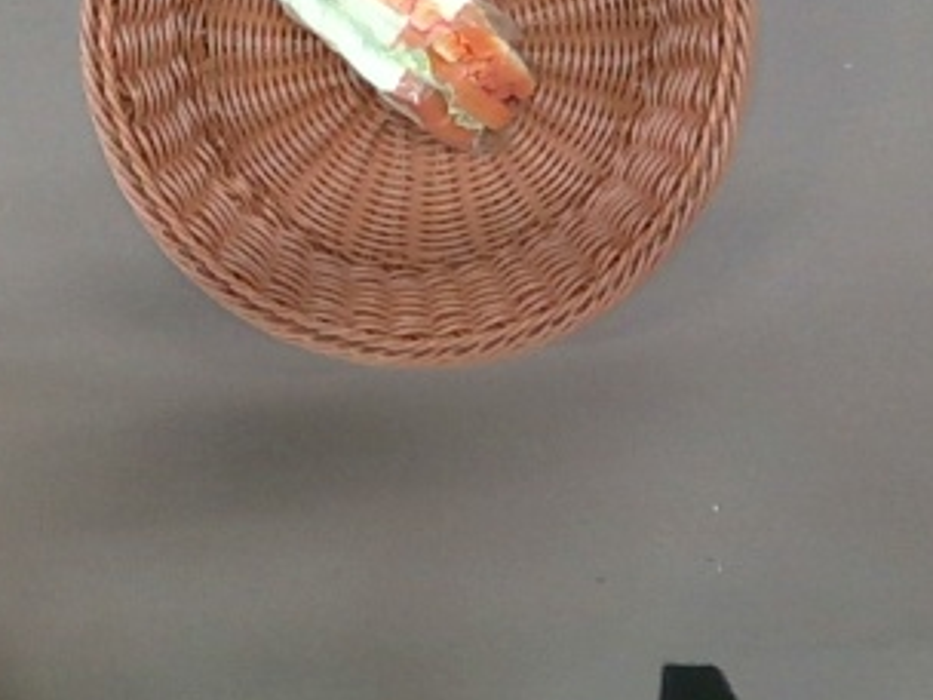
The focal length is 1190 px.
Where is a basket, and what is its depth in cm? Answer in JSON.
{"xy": [188, 148], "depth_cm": 56.4}
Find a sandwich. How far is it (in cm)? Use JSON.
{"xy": [385, 29], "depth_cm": 44.8}
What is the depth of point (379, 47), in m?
0.449
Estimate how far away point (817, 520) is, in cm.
63.7
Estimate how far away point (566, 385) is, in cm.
62.0
